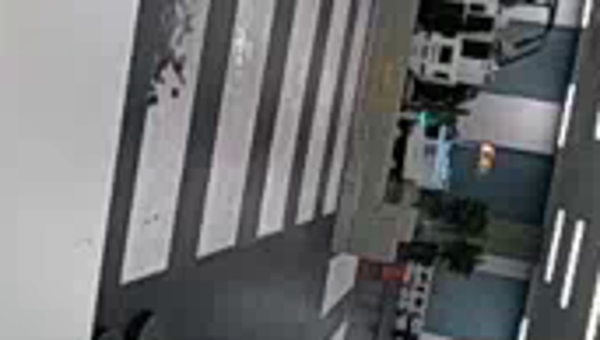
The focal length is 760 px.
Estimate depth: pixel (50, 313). approximately 633mm
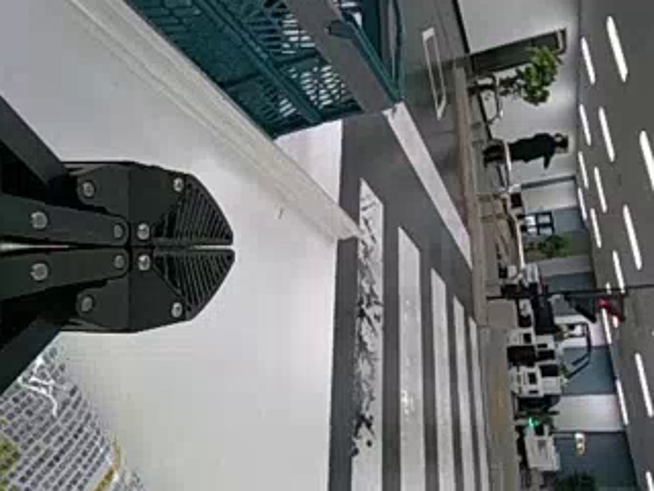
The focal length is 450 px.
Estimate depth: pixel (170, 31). approximately 372mm
